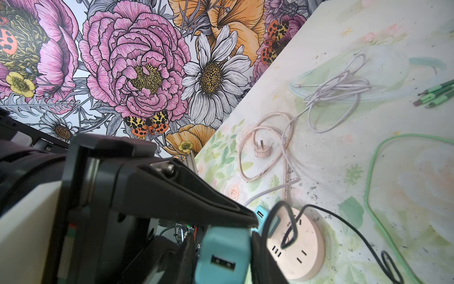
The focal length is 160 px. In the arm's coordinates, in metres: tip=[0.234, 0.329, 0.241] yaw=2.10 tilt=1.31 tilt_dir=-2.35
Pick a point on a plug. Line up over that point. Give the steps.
Plug: pixel (262, 212)
Spot straight below the gripper: (220, 241)
Offset right in the picture ≈ -0.056 m, ignoring height (the point only appears right of the landing spot because of the viewpoint)
Offset up in the picture ≈ 0.077 m
Picture right, in the arm's axes = (cos(yaw), sin(yaw)) = (cos(2.10), sin(2.10)) = (-0.505, 0.863)
Picture up, in the arm's axes = (-sin(yaw), cos(yaw)) = (-0.863, -0.505)
Move = offset right * picture right + offset up * picture up = -0.056 * (-0.505, 0.863) + 0.077 * (-0.863, -0.505) = (-0.038, -0.087) m
Goal = tip + move = (0.234, 0.329) + (-0.038, -0.087) = (0.196, 0.242) m
Length of the move = sqrt((-0.038)^2 + (-0.087)^2) = 0.095 m
Already lined up (within 0.02 m)? 0.095 >= 0.02, so no
